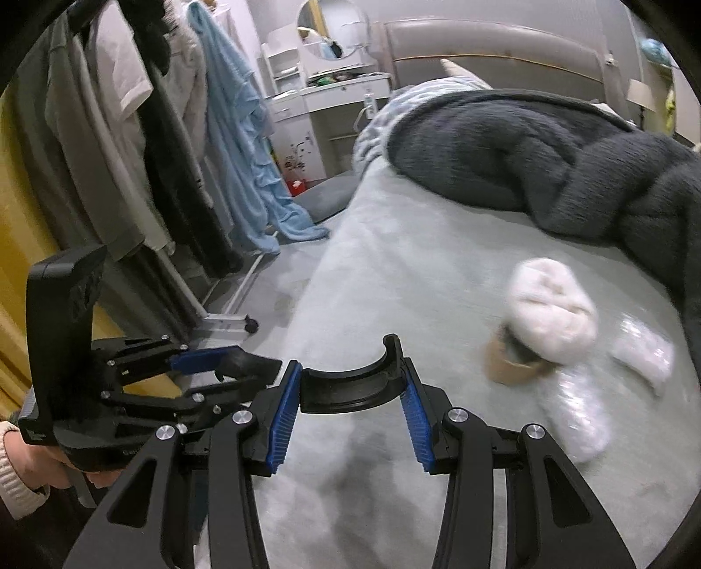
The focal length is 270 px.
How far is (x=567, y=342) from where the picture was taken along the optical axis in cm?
10.9

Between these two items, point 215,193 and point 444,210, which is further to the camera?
point 215,193

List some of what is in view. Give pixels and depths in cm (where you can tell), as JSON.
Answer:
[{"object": "rack", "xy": [183, 289], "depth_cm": 78.2}, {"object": "white fluffy wad", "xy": [549, 310], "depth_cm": 11.7}, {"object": "white dresser", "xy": [332, 101], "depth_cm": 121.2}, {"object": "brown cardboard ring", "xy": [503, 365]}]

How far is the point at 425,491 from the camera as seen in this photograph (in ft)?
0.378

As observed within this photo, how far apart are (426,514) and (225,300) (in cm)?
108.4

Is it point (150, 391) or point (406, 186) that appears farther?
point (150, 391)

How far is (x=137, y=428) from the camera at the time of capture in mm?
88

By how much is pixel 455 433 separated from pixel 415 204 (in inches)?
13.30

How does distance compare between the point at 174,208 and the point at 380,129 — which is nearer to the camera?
the point at 174,208

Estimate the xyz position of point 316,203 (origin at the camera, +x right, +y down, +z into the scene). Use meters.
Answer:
(-0.174, -0.472, 1.334)

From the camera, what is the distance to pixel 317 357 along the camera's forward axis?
210mm

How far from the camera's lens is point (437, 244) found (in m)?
0.274

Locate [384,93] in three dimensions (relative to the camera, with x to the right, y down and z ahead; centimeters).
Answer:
(18.9, -107.8, 114.0)

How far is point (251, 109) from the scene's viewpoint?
781mm

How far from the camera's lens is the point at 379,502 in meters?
0.116

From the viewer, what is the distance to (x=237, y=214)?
100.7 cm

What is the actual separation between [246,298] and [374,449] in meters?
0.974

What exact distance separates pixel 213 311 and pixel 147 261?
0.361 m
